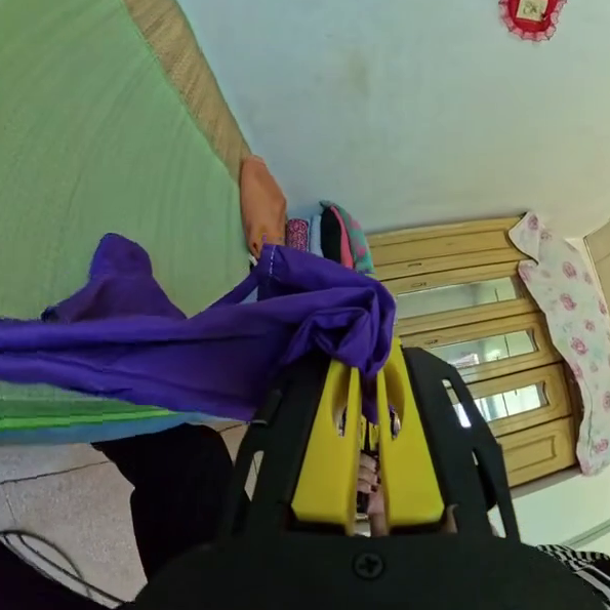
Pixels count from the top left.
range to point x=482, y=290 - 234.6 centimetres
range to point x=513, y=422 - 201.5 centimetres
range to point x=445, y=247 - 245.7 centimetres
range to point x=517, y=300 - 221.9 centimetres
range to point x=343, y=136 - 158.5 centimetres
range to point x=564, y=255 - 205.8 centimetres
